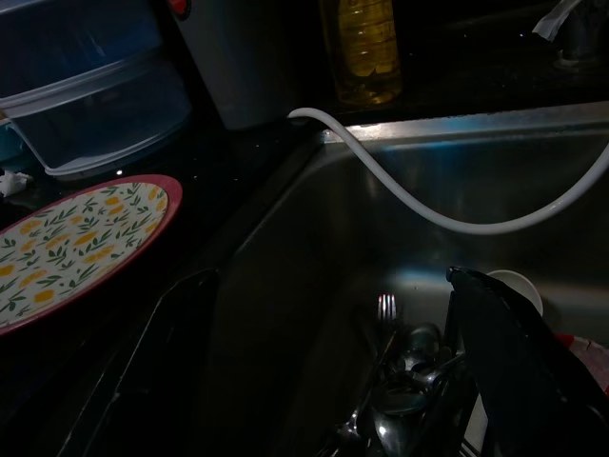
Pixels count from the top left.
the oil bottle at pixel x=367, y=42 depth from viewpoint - 40.4 centimetres
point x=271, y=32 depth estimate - 42.8 centimetres
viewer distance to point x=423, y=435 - 32.7 centimetres
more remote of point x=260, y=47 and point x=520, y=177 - point x=260, y=47
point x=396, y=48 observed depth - 40.4 centimetres
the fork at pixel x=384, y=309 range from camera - 44.5 centimetres
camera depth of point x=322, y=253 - 41.5 centimetres
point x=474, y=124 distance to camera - 35.9 centimetres
